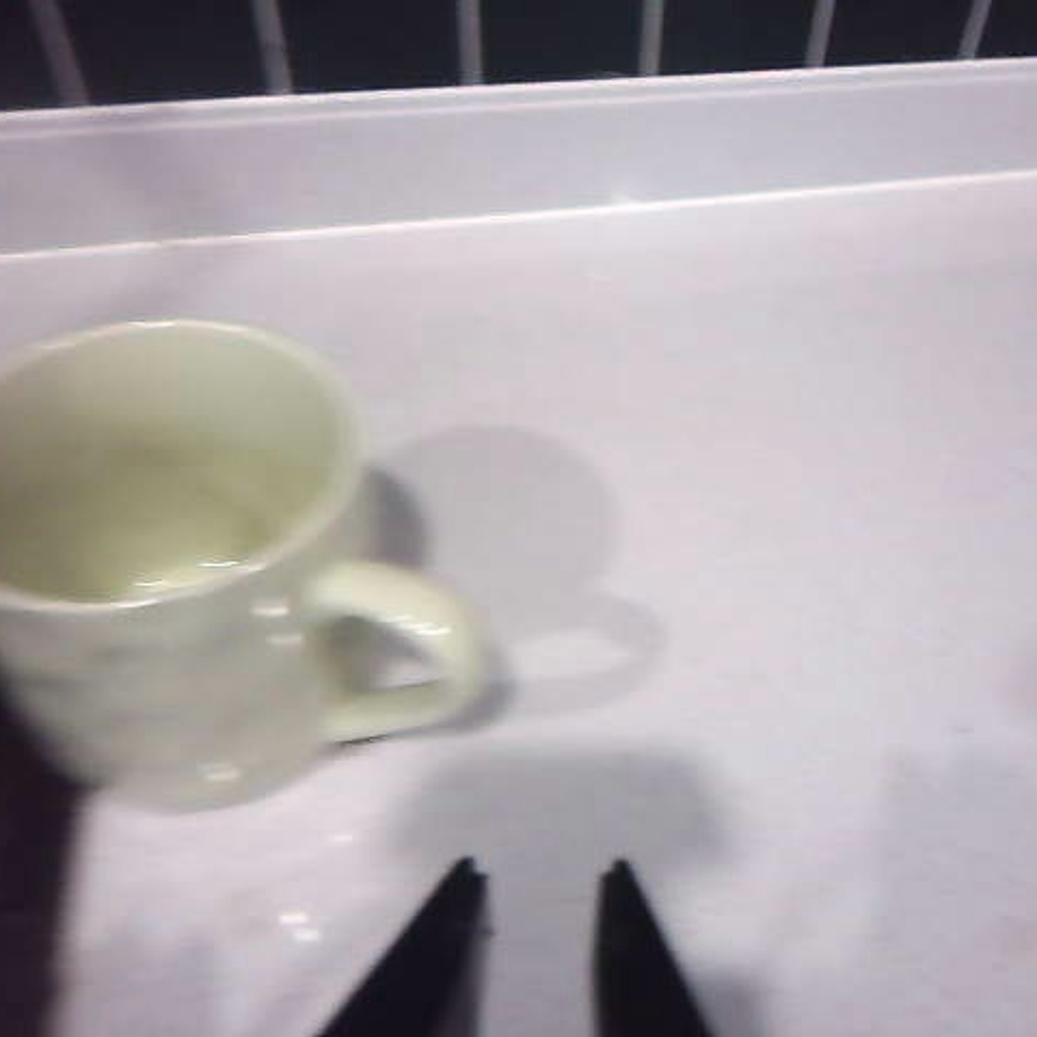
Input: Give me the range from the camera to the mug at <152, 558>. [centimeters] Number only.
Output: 28.6
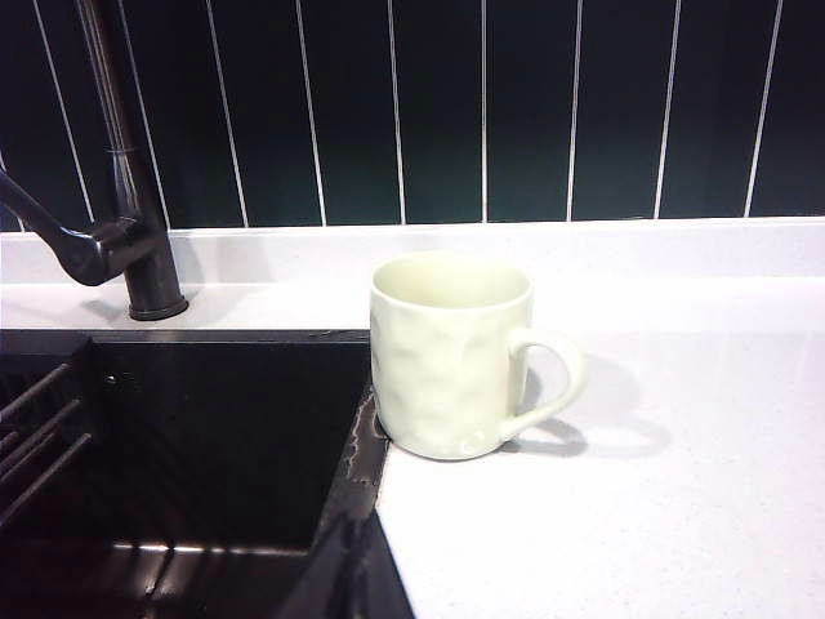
Input: Give me the range from the camera to the mug at <451, 355>. [centimeters] Number only.
Output: 28.7
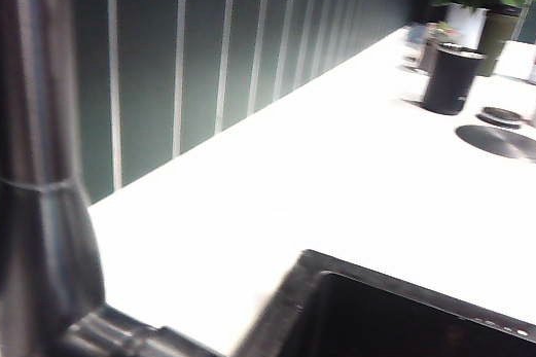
Input: Give me the range from the camera to the round dark disc at <509, 141>. [centimeters] Number only.
Output: 76.7
